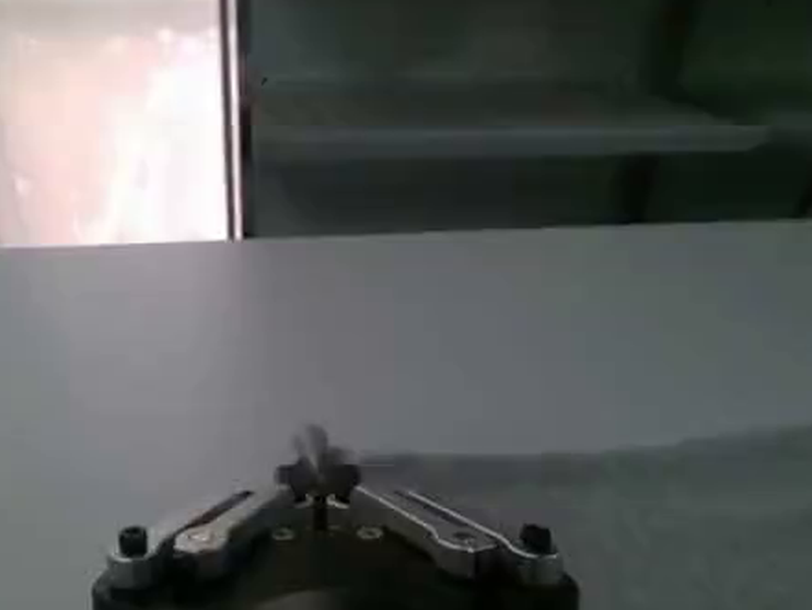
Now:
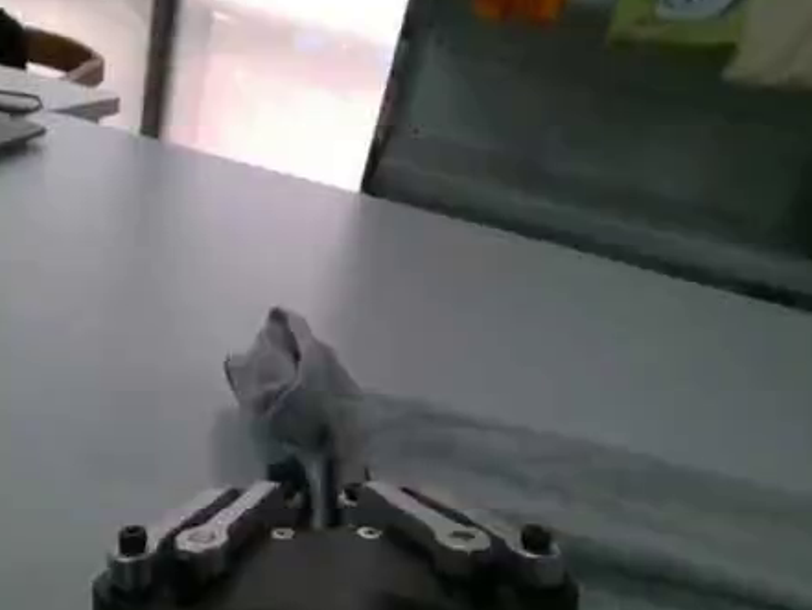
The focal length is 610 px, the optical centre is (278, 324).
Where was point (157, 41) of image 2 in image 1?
out of view
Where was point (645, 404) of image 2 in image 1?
out of view
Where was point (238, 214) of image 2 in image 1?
[169, 384]
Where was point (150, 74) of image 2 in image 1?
out of view
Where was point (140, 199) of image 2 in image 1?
[9, 430]
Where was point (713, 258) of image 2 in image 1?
[616, 141]
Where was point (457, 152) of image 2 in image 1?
[318, 93]
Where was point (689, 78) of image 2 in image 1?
out of view
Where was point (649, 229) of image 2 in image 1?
[548, 129]
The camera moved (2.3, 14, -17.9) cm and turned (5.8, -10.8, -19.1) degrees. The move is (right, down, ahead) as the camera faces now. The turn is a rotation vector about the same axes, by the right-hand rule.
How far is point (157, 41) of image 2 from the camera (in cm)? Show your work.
Match in image 1: out of view, so can't triangulate
Estimated depth ≈ 172.5 cm
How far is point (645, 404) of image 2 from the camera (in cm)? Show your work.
Match in image 1: out of view, so can't triangulate
Estimated depth ≈ 33.6 cm
